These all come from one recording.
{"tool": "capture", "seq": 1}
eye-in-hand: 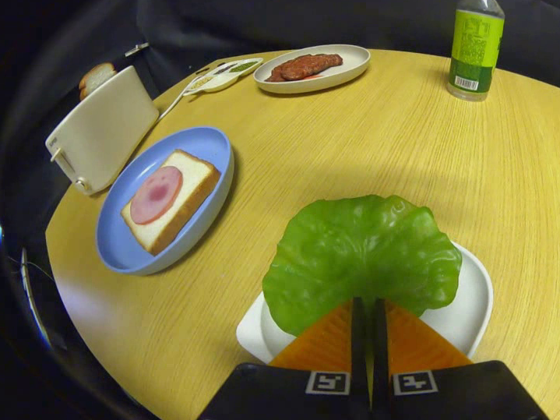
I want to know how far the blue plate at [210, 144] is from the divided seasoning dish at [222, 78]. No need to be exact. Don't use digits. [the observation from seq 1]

twenty-nine centimetres

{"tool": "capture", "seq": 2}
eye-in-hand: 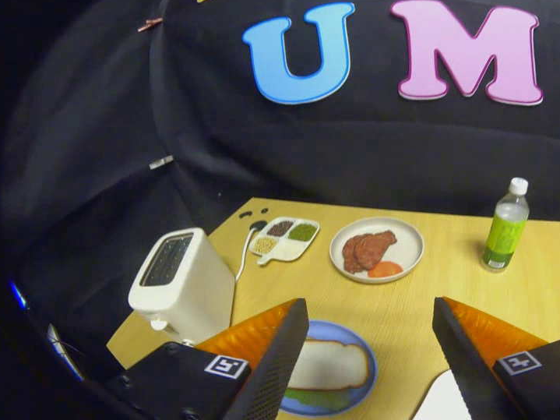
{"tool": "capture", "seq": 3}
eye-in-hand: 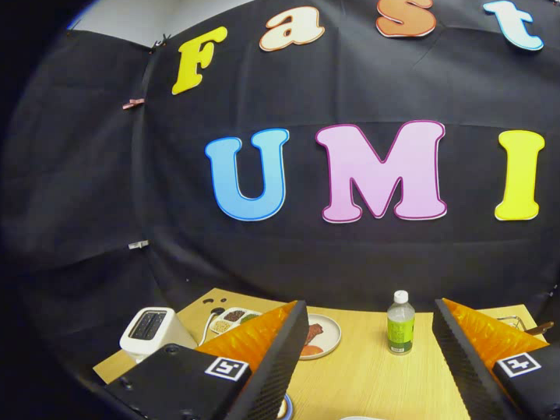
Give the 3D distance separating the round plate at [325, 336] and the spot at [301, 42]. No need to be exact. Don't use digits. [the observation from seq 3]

one hundred four centimetres

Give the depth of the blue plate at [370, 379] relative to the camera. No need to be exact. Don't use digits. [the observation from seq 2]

twenty-six centimetres

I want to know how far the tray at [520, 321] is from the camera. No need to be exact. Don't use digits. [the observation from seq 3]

thirty-nine centimetres

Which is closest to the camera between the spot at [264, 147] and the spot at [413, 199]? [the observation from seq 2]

the spot at [413, 199]

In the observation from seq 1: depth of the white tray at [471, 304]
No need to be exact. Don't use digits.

eleven centimetres

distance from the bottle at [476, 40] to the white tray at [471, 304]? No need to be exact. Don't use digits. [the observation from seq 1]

thirty-two centimetres

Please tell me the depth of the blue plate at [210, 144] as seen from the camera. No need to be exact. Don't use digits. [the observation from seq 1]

thirty centimetres

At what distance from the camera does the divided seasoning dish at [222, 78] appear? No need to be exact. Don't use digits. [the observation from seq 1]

forty-seven centimetres

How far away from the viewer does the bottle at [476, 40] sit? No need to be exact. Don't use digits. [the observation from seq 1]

sixteen centimetres

